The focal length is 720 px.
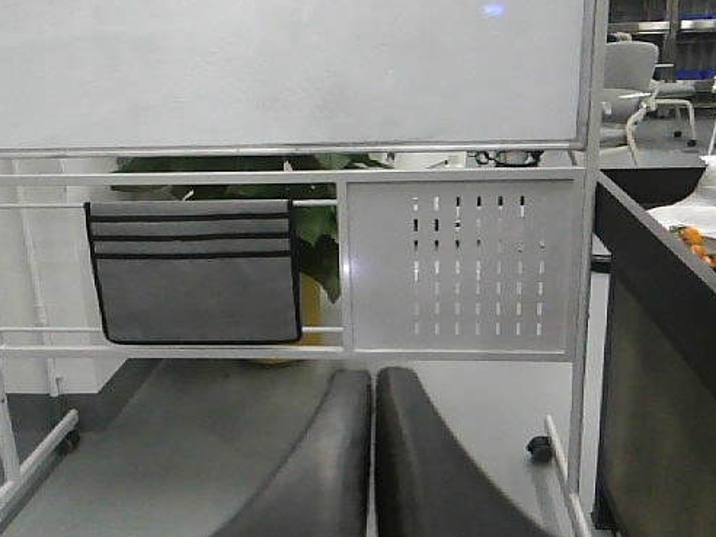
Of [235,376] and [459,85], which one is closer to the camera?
[459,85]

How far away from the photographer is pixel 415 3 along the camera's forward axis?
47.95 inches

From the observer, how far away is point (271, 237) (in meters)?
1.362

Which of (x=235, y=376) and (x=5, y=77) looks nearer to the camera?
(x=5, y=77)

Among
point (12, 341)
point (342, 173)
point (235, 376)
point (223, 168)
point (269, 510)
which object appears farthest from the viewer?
point (235, 376)

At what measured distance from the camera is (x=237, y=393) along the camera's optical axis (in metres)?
2.145

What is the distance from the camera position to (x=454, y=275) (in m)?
1.373

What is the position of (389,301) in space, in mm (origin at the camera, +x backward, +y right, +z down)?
(-1405, 60, 66)

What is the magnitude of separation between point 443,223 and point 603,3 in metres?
0.461

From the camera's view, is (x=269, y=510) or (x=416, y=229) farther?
(x=416, y=229)

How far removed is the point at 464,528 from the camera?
0.073 meters

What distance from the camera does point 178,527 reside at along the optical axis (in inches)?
62.51

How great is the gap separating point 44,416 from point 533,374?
4.516 ft

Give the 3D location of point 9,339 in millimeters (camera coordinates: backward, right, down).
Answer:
(-1892, -897, 183)

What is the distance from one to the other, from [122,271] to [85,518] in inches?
23.64

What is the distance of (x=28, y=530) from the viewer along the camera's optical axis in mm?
1598

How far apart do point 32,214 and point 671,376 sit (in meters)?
1.462

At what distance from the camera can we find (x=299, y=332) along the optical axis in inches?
56.53

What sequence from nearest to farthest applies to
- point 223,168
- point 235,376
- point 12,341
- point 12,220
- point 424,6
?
point 424,6 → point 223,168 → point 12,220 → point 12,341 → point 235,376

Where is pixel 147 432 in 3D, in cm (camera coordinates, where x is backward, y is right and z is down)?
(-195.4, -55.9, 43.8)

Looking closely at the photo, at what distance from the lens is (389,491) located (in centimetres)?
9.4

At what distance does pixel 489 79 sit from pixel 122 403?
1420mm

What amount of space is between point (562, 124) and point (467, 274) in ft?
1.065
